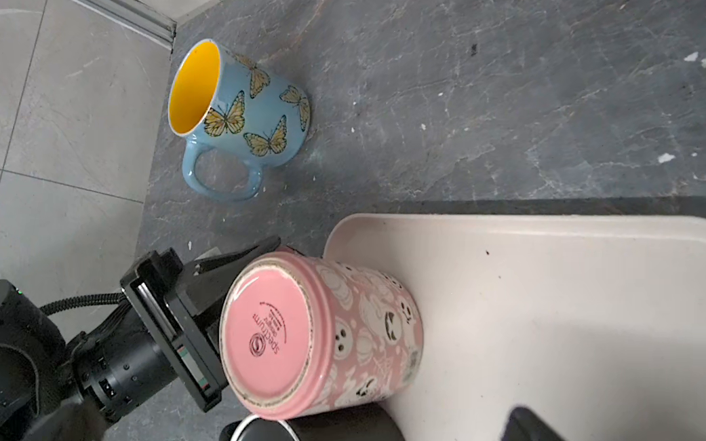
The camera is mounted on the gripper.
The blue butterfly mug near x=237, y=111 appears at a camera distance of 14.9 in.
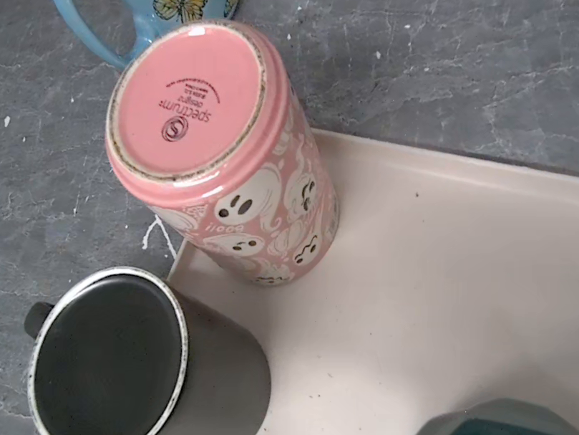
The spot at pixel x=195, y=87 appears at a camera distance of 8.7 in.
